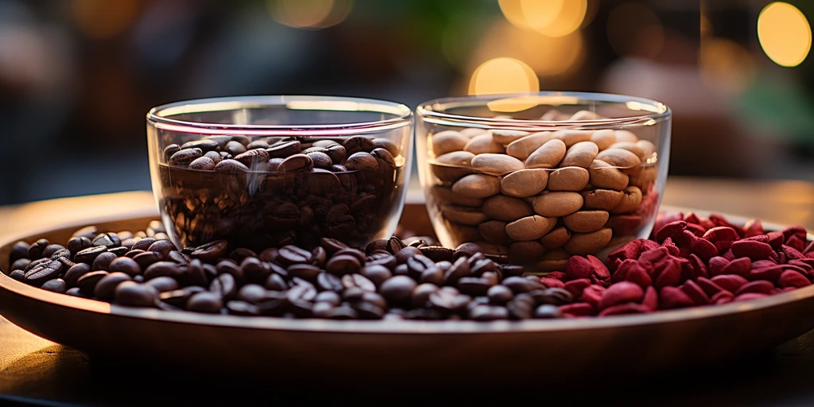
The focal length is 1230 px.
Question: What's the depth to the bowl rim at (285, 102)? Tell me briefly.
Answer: Estimated at 0.465 metres.

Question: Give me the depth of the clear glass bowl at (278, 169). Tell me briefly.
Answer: 0.385 metres from the camera.

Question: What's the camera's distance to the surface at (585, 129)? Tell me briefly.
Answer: The camera is 0.407 metres from the surface at (585, 129).

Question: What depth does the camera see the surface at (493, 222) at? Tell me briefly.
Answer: Approximately 0.404 metres.

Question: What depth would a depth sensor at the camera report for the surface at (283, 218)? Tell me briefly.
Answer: 0.388 metres or so.

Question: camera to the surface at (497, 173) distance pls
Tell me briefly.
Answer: Roughly 0.401 metres.

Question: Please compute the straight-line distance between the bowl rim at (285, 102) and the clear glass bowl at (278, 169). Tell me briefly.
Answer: Roughly 0.084 metres in a straight line.

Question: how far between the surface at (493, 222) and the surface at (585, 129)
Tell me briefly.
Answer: Just about 0.043 metres.

